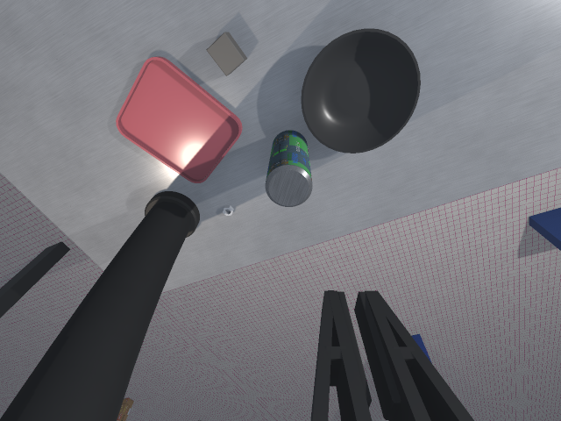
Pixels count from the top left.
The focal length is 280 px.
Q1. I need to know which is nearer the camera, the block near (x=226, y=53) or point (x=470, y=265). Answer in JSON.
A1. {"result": "block near (x=226, y=53)"}

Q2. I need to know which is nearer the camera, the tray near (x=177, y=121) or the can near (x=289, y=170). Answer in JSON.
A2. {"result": "can"}

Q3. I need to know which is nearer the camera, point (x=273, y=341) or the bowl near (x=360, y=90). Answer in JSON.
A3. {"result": "bowl near (x=360, y=90)"}

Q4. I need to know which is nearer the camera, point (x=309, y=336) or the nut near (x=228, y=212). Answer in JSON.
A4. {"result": "nut near (x=228, y=212)"}

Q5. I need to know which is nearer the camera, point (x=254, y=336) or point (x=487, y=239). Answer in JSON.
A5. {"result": "point (x=487, y=239)"}

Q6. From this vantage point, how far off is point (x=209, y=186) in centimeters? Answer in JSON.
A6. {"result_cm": 46}

